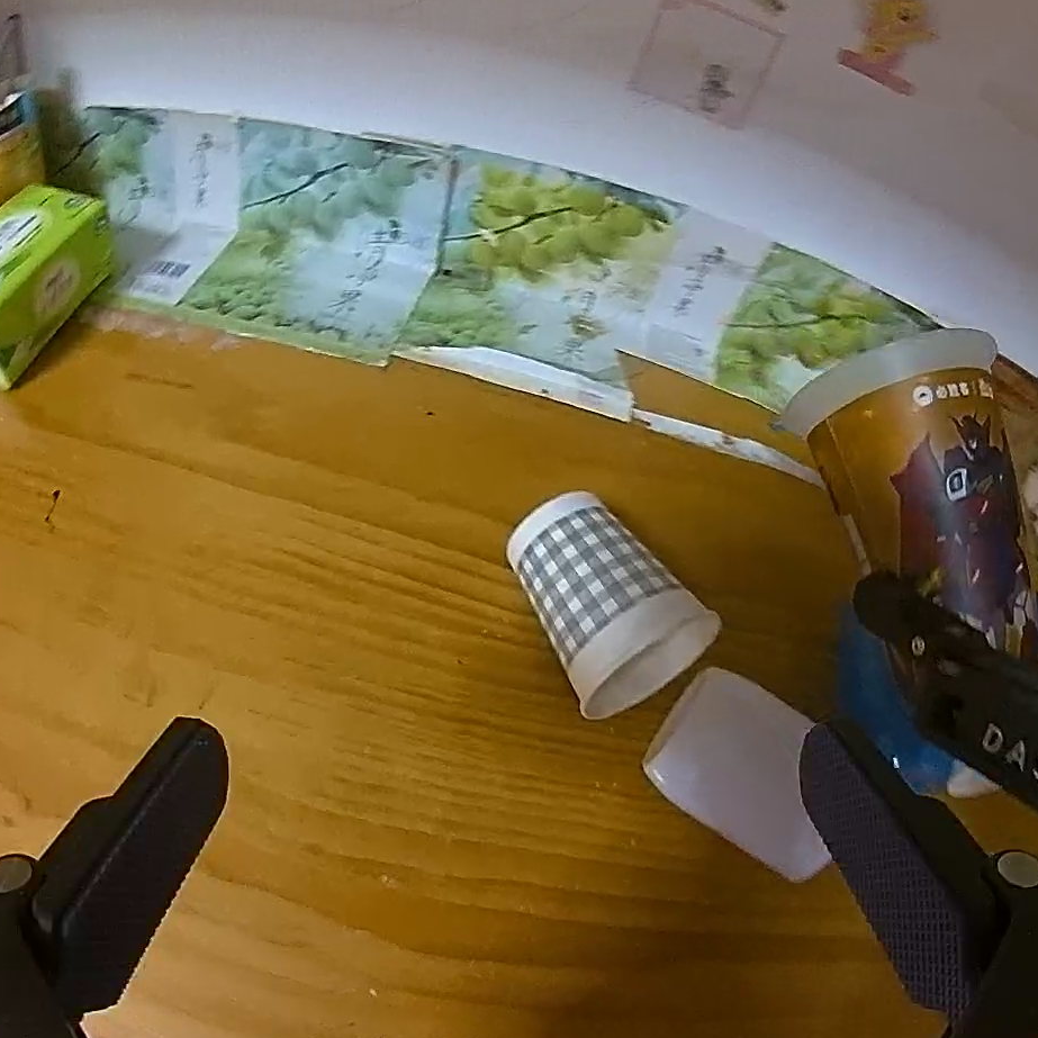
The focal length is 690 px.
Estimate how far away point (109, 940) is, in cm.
6.5
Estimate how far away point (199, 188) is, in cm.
43.2
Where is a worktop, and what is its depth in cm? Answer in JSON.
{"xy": [170, 561], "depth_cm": 30.7}
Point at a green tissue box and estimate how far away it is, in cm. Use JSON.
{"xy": [12, 280], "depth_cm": 31.0}
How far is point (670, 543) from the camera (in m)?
0.372
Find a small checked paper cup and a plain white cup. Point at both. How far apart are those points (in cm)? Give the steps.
Small checked paper cup: pixel (614, 601), depth ~ 27.1 cm
Plain white cup: pixel (743, 775), depth ~ 25.4 cm
Offset across the image ~ 8.8 cm
Depth offset = 27.1 - 25.4 = 1.7 cm
Straight-line distance = sqrt(offset across the image**2 + depth offset**2) = sqrt(8.8**2 + 1.7**2) = 9.0 cm
